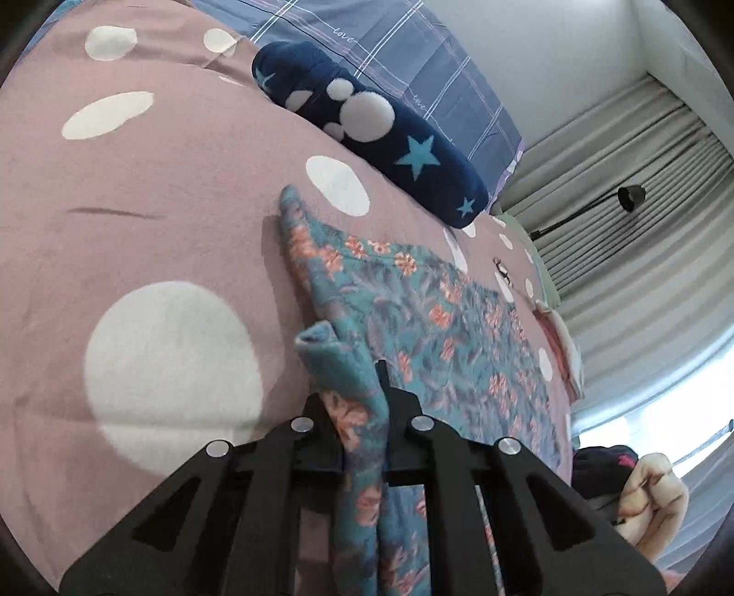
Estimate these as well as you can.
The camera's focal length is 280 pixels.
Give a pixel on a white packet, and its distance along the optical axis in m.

White packet not found.

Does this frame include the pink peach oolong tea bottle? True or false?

False.

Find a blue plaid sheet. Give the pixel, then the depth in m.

413,60, 0.680 m

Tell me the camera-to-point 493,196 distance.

Roughly 1.251 m.

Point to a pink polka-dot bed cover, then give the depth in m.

138,220, 0.090 m

